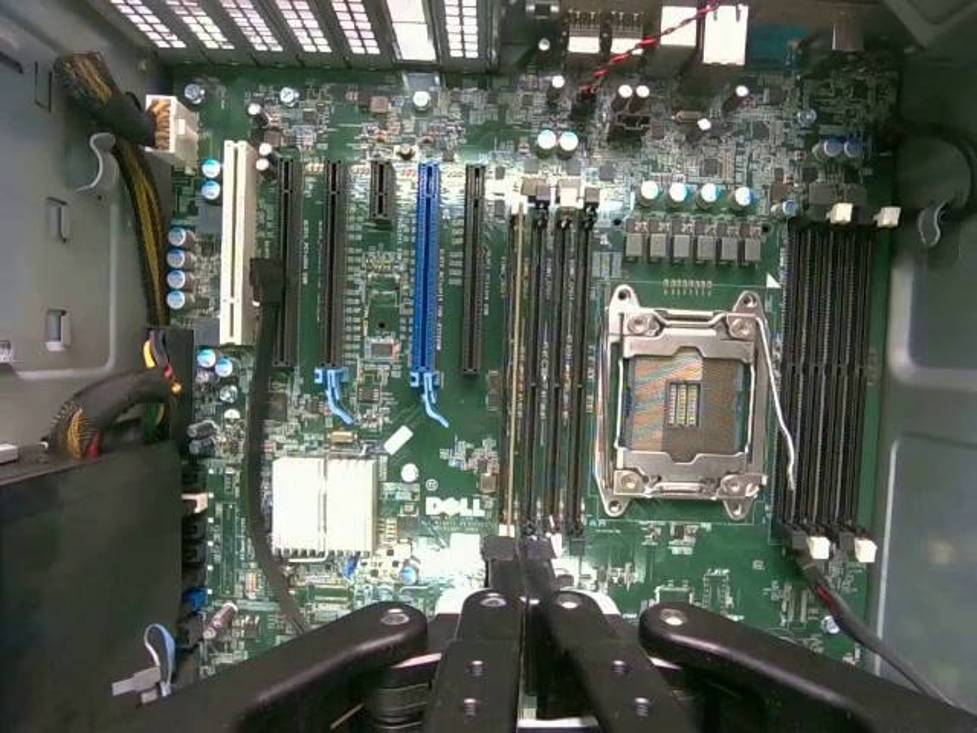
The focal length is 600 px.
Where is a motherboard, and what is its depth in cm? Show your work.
Location: (547, 324)
Opposite edges: (198, 371), (879, 358)
Size in pixels = √((879 − 198)² + (371 − 358)²) = 681 px
Real size ≈ 30.3 cm
Depth = focal length × real size / size in pixels = 600 × 30.3 / 681 = 26.7 cm
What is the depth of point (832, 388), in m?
0.265
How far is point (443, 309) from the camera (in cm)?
26.8
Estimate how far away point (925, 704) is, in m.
0.077
